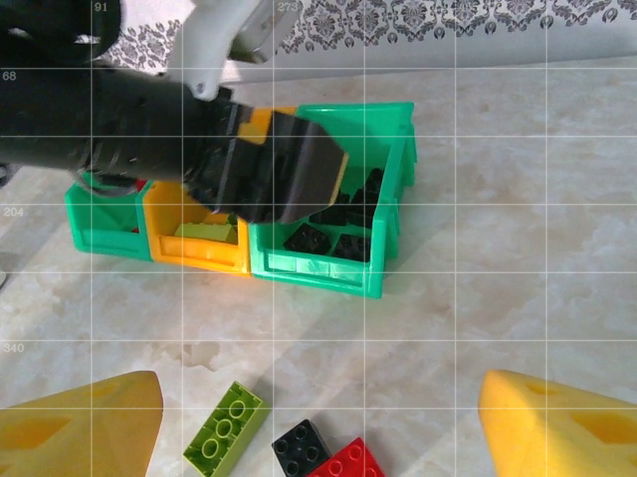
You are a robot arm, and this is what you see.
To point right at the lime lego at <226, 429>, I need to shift 0.07 metres to the left and 0.19 metres down.
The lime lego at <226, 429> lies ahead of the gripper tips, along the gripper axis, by 0.14 metres.
